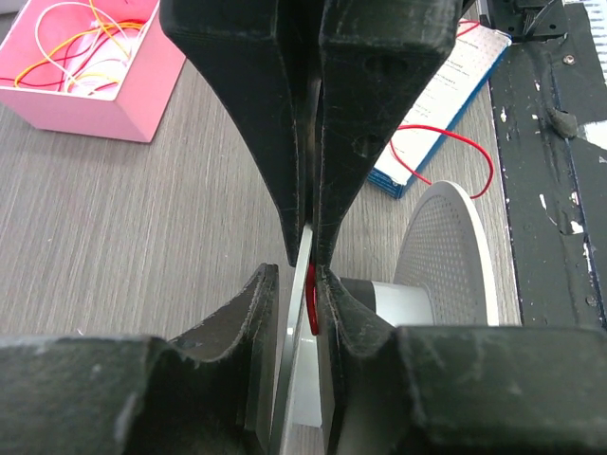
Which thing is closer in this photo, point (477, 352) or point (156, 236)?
point (477, 352)

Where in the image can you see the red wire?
(311,308)

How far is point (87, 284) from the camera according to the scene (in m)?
0.35

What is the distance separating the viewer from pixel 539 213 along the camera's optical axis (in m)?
0.32

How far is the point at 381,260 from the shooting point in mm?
325

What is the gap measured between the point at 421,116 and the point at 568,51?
0.613 feet

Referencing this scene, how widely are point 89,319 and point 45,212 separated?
0.426ft

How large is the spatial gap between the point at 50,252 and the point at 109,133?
0.13 m

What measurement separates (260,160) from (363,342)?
0.202ft

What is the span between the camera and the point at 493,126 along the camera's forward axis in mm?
358

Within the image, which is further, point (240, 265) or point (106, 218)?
point (106, 218)

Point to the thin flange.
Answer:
(299, 275)

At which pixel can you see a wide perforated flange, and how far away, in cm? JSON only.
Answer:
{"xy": [446, 256], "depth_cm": 16.8}

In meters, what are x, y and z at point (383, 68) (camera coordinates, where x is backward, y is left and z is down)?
(-0.068, -0.015, -0.030)

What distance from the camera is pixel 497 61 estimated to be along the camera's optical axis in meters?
0.35

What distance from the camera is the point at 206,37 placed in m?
0.07

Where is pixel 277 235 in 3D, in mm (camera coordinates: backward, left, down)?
(-343, 25, 6)

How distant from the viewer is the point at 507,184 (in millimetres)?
336

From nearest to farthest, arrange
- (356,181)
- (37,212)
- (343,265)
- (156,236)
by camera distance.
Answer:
(356,181)
(343,265)
(156,236)
(37,212)

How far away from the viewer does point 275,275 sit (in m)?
0.13
